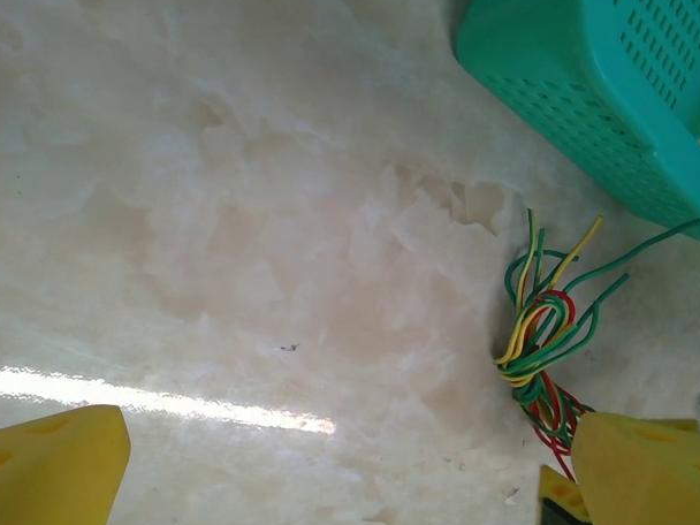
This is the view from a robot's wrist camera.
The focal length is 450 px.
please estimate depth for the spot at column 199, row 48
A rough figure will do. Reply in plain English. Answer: The spot at column 199, row 48 sits 7 inches from the camera.
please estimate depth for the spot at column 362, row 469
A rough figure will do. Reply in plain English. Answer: The spot at column 362, row 469 sits 10 inches from the camera.
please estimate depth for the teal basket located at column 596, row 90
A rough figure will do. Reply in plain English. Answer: The teal basket located at column 596, row 90 sits 5 inches from the camera.
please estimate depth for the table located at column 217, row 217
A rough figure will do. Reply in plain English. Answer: The table located at column 217, row 217 sits 7 inches from the camera.
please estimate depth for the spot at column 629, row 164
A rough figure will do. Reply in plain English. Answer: The spot at column 629, row 164 sits 8 inches from the camera.
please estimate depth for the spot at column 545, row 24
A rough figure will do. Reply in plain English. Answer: The spot at column 545, row 24 sits 6 inches from the camera.
